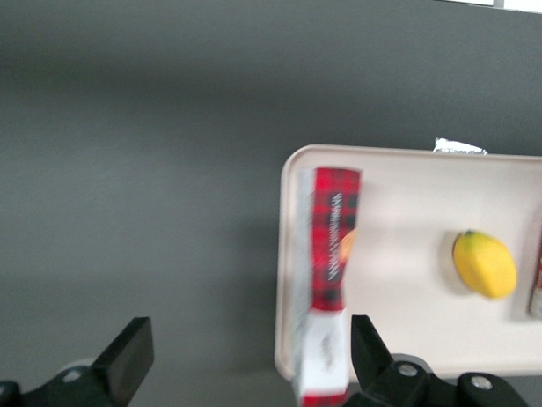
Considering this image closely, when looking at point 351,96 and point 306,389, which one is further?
point 351,96

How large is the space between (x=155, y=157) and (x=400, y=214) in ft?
0.930

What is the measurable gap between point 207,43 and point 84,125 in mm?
154

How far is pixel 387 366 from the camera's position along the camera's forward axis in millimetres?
108

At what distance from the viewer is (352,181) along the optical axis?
0.281m

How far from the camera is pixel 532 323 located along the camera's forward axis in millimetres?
422

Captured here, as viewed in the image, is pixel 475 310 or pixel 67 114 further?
pixel 475 310

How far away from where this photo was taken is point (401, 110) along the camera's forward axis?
0.391m

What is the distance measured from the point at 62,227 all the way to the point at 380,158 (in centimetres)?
35.4

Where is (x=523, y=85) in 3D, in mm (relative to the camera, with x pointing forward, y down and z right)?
(405, -141, 302)

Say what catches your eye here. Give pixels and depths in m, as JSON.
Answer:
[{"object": "box", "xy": [330, 274], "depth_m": 0.277}]

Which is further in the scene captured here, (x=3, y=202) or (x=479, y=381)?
(x=3, y=202)

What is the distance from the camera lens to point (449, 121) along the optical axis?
398mm

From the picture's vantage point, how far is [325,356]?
0.934 feet

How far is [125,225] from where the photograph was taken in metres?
0.364

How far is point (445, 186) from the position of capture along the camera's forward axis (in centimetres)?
40.1

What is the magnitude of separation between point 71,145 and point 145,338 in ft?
0.940

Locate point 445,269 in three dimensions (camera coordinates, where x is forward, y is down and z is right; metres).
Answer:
(0.407, 0.079, 0.211)
